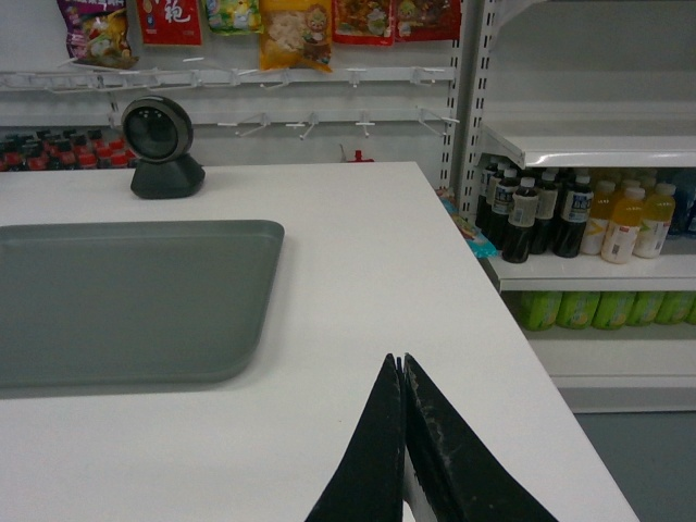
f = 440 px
the spot at pixel (545, 331) further than 290 centimetres from cam No
the spot at pixel (456, 175) further than 300 centimetres from cam No
the spot at pixel (202, 312) further than 70 centimetres from cam No
the spot at pixel (432, 461) further than 10 centimetres from cam No
